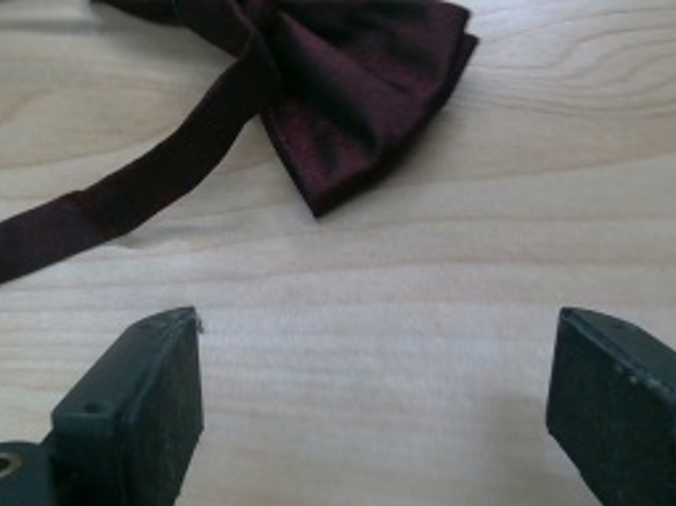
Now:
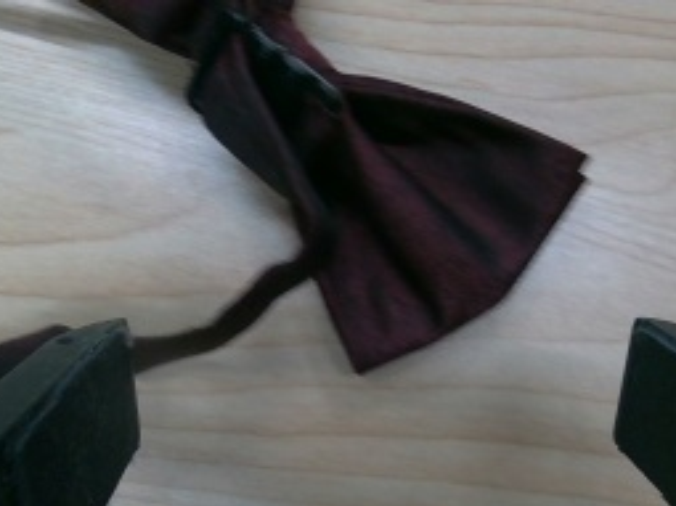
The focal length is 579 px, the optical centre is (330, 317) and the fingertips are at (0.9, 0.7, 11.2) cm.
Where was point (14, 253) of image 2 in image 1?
[40, 168]
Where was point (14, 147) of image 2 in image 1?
[49, 101]
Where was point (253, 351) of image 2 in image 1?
[227, 214]
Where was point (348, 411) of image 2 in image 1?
[311, 252]
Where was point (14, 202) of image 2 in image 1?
[44, 136]
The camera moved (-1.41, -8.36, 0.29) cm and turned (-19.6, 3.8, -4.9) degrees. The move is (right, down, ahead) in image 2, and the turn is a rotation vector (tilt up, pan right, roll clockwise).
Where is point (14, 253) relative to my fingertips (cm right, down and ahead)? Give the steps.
In image 1: (40, 168)
Lens distortion: small
Without the rotation = (40, 168) rotated by (19.6, -3.8, 4.9) degrees = (-42, -120)
Shift in y = -120 − 253 = -373 px
Pixels from centre = -120 − 317 = -437 px
Depth = (focal length × move down − pixels from centre × move ahead) ÷ shift = (579 × (-8.36) − (-437) × 0.29) ÷ (-373) = (-4840.44 − (-126.73)) ÷ (-373) = -4713.71 ÷ (-373) = 12.6 cm
Right of the camera = (x − centre x) × depth ÷ focal length = (14 − 330) × 12.6 ÷ 579 = -6.9 cm
Down from the camera = (y − centre y) × depth ÷ focal length = (253 − 317) × 12.6 ÷ 579 = -1.4 cm
Offset = (right, down, depth) − fingertips = (-6.9, -1.4, 12.6) − (0.9, 0.7, 11.2) = (-7.8, -2.1, 1.4) cm
If I closed now, would that point be between the fingertips? no
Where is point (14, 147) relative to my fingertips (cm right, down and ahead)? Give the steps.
In image 1: (49, 101)
Lens distortion: small
Without the rotation = (49, 101) rotated by (19.6, -3.8, 4.9) degrees = (-40, -221)
Shift in y = -221 − 147 = -368 px
Pixels from centre = -221 − 317 = -538 px
Depth = (focal length × move down − pixels from centre × move ahead) ÷ shift = (579 × (-8.36) − (-538) × 0.29) ÷ (-368) = (-4840.44 − (-156.02)) ÷ (-368) = -4684.42 ÷ (-368) = 12.7 cm
Right of the camera = (x − centre x) × depth ÷ focal length = (14 − 330) × 12.7 ÷ 579 = -6.9 cm
Down from the camera = (y − centre y) × depth ÷ focal length = (147 − 317) × 12.7 ÷ 579 = -3.7 cm
Offset = (right, down, depth) − fingertips = (-6.9, -3.7, 12.7) − (0.9, 0.7, 11.2) = (-7.8, -4.4, 1.5) cm
If I closed now, would that point be between the fingertips? no
